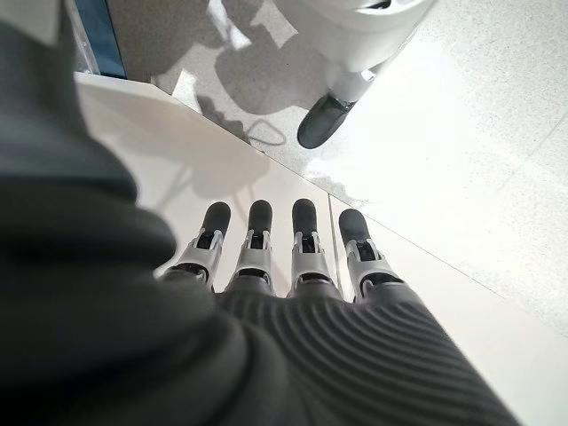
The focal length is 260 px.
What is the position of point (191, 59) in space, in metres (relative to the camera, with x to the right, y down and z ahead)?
(-0.141, -0.313, 0.534)

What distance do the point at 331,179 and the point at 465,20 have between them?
346mm

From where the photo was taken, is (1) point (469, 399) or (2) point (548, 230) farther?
(2) point (548, 230)

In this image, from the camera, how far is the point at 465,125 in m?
0.497

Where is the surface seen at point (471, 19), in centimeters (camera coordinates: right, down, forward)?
(35.8, -33.2, 44.1)

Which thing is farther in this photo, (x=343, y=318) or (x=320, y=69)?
(x=320, y=69)

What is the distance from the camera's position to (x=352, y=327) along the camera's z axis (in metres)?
0.064

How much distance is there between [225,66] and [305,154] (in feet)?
0.779

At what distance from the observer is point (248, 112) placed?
54.9cm

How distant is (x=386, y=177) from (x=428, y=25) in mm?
271

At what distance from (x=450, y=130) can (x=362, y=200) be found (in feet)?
0.669

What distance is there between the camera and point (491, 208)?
53.6cm

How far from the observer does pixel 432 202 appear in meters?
0.552

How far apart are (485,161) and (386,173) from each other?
0.181 meters

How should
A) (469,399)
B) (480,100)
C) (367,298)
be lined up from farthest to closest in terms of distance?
(480,100)
(367,298)
(469,399)

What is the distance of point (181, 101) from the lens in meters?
0.566

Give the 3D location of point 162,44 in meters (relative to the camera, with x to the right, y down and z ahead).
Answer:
(-0.198, -0.342, 0.535)

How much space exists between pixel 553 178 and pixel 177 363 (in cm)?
73.7

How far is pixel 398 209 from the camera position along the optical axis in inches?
22.38

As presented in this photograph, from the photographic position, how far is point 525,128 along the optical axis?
0.480 m

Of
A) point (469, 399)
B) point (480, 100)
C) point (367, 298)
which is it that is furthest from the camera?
point (480, 100)

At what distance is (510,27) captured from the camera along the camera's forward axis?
1.422 feet

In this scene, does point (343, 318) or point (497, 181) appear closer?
point (343, 318)
